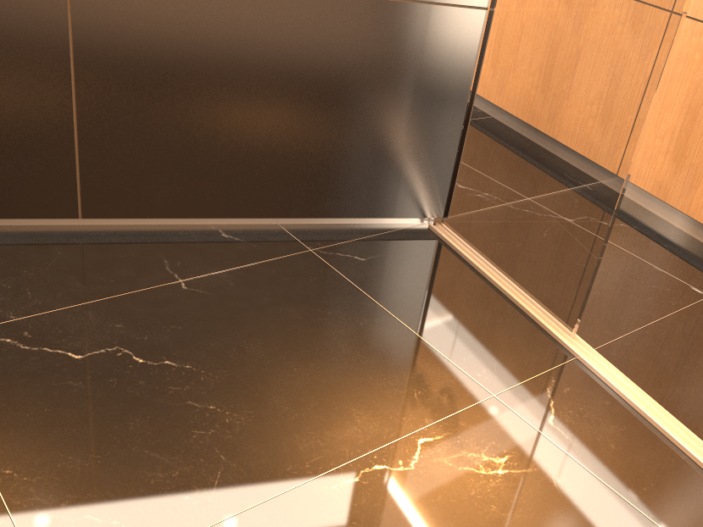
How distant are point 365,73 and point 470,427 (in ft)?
4.58

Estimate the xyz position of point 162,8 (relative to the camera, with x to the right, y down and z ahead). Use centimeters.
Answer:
(-62, -84, 253)

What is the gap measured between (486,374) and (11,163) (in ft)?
5.81

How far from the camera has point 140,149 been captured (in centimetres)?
274

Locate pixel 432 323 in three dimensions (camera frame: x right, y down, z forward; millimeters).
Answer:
(285, 209, 2617)

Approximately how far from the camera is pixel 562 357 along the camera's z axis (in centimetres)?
254

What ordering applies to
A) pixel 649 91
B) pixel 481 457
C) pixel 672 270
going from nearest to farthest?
pixel 481 457 → pixel 649 91 → pixel 672 270

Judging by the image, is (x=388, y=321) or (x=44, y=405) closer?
(x=44, y=405)

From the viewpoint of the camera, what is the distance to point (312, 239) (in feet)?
9.97

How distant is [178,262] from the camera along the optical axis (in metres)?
2.74

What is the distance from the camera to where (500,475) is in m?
2.00

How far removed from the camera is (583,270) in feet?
8.30

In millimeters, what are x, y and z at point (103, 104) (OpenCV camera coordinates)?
(-849, -545, 2631)

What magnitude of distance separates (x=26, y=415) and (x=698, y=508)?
1.80 meters

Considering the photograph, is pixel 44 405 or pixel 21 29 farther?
pixel 21 29

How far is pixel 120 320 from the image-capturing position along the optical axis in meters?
2.39

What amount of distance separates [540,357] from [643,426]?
405 mm

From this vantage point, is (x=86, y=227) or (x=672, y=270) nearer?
(x=86, y=227)

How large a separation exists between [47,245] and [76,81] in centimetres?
59

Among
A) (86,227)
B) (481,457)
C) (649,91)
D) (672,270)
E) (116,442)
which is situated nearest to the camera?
(116,442)

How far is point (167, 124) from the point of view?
273 centimetres

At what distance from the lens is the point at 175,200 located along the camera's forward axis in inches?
113

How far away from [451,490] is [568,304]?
0.96 metres
